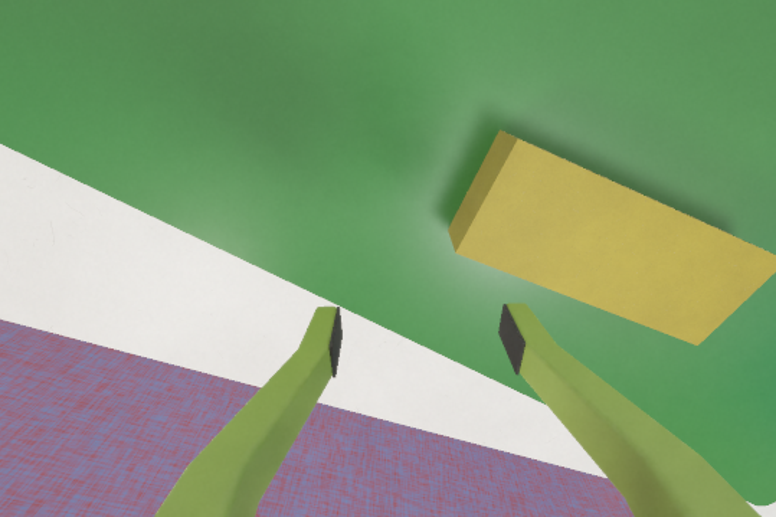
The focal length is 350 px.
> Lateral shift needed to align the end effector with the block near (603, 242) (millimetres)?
It's 91 millimetres to the right.
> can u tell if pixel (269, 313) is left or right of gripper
Easy: left.
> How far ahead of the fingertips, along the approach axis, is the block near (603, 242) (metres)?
The block near (603, 242): 0.05 metres.
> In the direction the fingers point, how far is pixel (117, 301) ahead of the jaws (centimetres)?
Around 9 centimetres to go.
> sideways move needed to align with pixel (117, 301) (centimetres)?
That's 19 centimetres to the left.
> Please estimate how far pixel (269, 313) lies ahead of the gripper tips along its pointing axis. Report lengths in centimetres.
It's 9 centimetres.
